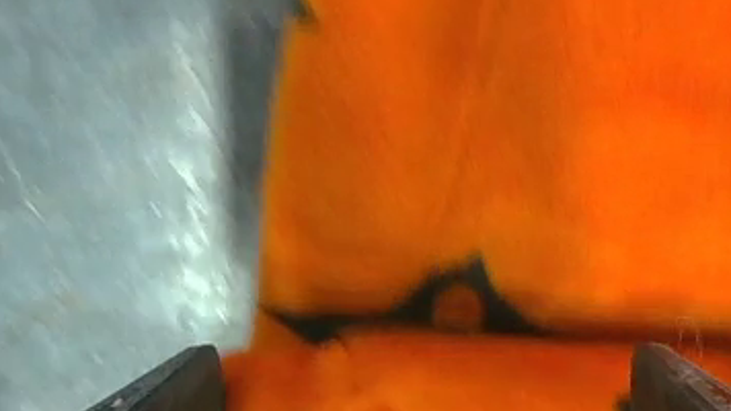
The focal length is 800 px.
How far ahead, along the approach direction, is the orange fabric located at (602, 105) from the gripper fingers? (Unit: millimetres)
32mm

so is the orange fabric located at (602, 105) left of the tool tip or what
no

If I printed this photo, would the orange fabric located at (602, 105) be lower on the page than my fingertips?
no

